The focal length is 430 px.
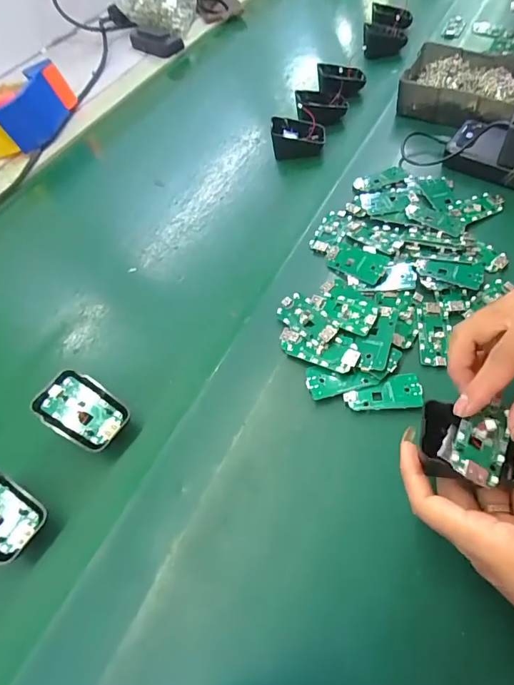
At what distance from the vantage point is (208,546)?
31.8cm

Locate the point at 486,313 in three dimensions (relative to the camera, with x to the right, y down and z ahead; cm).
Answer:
(15.6, -2.0, 27.0)

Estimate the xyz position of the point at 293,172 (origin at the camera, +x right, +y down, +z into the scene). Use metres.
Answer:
(0.051, -0.218, 0.545)

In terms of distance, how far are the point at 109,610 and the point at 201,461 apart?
0.108m

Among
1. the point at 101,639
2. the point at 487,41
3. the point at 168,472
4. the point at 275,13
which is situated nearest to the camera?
the point at 101,639

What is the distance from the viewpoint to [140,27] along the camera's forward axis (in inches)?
32.28

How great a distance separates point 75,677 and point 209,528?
0.107m

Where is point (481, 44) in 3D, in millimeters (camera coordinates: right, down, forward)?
(383, -504, 671)

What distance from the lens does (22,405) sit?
1.624ft

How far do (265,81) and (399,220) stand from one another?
2.649 ft

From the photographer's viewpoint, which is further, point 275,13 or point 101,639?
point 275,13

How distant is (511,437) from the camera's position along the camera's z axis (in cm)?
25.2

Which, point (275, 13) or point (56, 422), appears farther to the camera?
point (275, 13)

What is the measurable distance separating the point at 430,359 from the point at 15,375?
47.3 cm

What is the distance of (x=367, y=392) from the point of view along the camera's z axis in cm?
34.8

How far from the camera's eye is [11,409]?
50.4 centimetres

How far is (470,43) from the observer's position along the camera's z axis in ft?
2.201

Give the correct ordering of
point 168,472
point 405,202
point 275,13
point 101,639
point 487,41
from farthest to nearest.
point 275,13 > point 487,41 > point 405,202 > point 168,472 > point 101,639

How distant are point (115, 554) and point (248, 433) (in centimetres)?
12.4

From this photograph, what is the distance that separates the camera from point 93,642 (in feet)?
0.943

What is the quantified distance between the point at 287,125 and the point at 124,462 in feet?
1.442

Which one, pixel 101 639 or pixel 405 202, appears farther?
pixel 405 202

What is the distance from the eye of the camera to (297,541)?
0.321 m
